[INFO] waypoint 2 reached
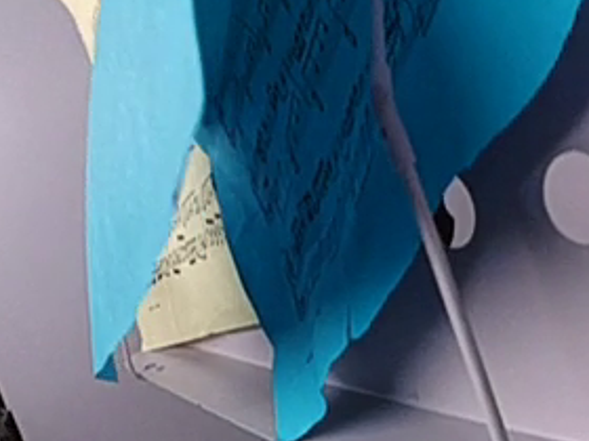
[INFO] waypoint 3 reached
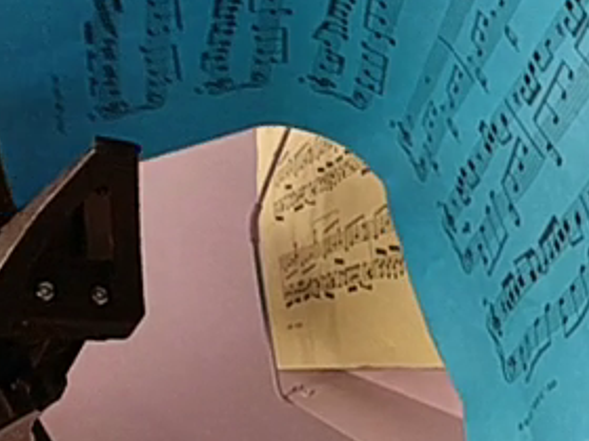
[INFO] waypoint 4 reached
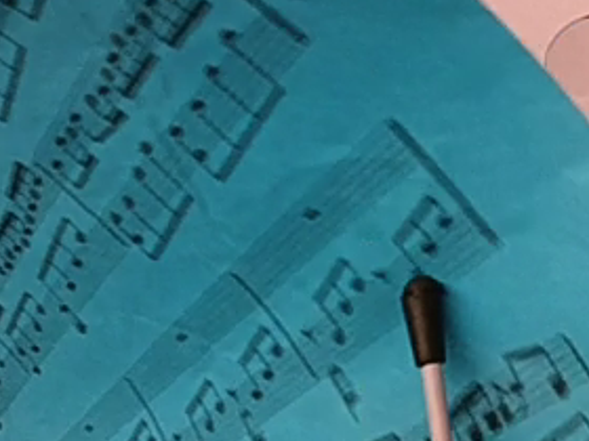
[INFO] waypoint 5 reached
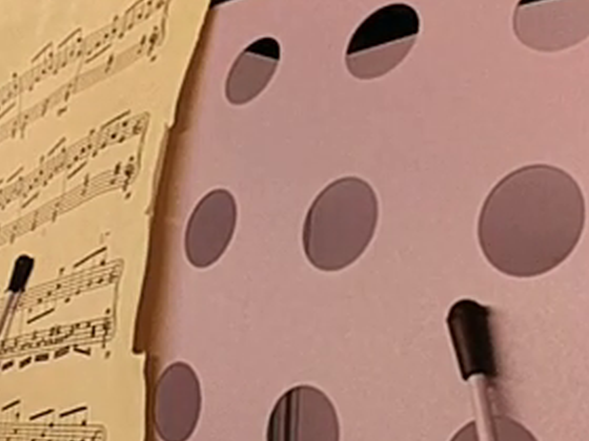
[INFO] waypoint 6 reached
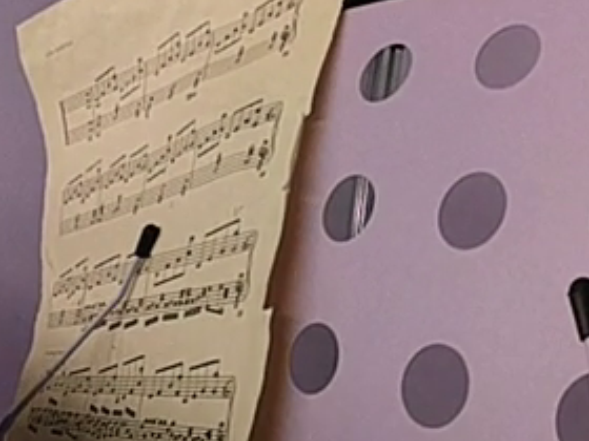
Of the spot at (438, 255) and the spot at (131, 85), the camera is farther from the spot at (131, 85).
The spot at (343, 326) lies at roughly 193 mm from the camera.
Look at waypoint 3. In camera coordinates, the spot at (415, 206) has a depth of 246 mm.
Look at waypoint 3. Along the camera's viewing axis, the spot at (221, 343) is 831 mm out.
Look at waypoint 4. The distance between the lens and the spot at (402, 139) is 102 mm.
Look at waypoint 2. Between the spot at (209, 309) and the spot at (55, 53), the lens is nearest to the spot at (209, 309).
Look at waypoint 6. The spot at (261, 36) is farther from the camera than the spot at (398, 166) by 65 mm.
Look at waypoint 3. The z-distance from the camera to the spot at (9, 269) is 229 mm.
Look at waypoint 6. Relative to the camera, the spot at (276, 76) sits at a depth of 248 mm.
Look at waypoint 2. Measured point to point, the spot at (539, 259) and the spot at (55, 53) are 762 mm apart.
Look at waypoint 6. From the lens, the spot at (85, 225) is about 327 mm away.
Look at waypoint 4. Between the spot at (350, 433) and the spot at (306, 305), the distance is 22 mm.
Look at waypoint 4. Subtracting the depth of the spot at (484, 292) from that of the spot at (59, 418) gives 63 mm.
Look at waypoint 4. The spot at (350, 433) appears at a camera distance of 109 mm.
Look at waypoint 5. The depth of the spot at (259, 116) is 179 mm.
